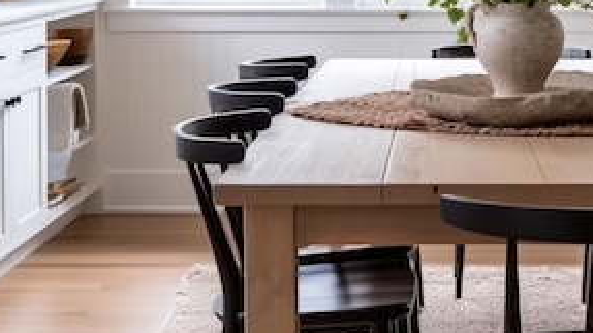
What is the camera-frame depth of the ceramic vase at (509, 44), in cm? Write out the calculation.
Opposite edges: (471, 42), (563, 42)
Physical span across the view ≈ 21.6 cm
Span in the image = 563 − 471 = 92 px
Focal length ≈ 1660 px
Depth = focal length × physical span / span in the image = 1660 × 21.6 / 92 = 389.7 cm
